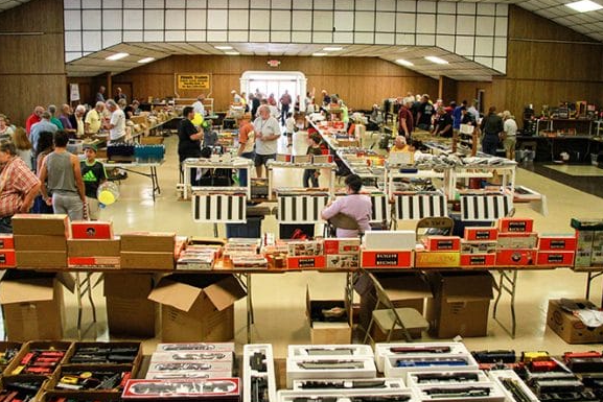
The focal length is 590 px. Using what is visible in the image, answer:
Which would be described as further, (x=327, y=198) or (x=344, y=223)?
(x=327, y=198)

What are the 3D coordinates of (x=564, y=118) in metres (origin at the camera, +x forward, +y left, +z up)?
(15.99, -7.16, 2.25)

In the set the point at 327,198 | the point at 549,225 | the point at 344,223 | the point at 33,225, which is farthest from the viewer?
the point at 549,225

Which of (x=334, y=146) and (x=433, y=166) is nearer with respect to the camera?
(x=433, y=166)

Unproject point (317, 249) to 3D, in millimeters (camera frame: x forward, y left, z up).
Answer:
(5089, -135, -415)

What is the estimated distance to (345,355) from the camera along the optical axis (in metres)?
3.30

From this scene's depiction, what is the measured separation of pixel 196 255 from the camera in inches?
195

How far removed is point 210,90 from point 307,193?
19.3m

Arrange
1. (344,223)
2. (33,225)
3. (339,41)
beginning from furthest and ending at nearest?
1. (339,41)
2. (344,223)
3. (33,225)

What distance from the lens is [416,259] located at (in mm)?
5052

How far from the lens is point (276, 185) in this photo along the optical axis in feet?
37.8

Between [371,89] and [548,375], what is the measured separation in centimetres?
2284

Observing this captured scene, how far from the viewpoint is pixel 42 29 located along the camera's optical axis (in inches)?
572

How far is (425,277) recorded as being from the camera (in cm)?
540

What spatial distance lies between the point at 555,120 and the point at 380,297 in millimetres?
13346

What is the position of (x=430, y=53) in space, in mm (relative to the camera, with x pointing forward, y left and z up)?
(17273, -3799, 4359)

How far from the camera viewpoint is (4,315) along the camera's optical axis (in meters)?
4.88

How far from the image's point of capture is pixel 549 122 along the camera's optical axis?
16.1m

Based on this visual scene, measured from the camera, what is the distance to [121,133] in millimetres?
11803

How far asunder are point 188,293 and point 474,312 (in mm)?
2509

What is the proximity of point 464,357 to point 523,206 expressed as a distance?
728 cm

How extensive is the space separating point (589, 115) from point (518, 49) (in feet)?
9.12

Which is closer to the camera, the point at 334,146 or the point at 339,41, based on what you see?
the point at 334,146
